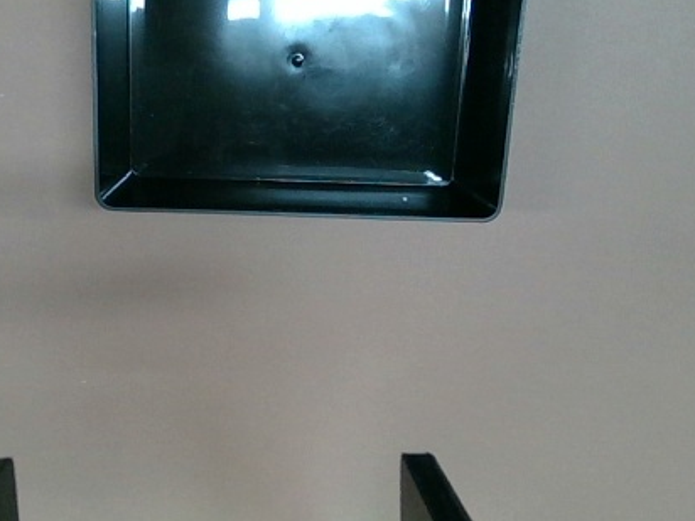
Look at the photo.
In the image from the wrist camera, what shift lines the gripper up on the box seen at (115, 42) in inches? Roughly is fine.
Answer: left by 4 / up by 7
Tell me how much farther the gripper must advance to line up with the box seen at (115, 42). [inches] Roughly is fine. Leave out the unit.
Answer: 16
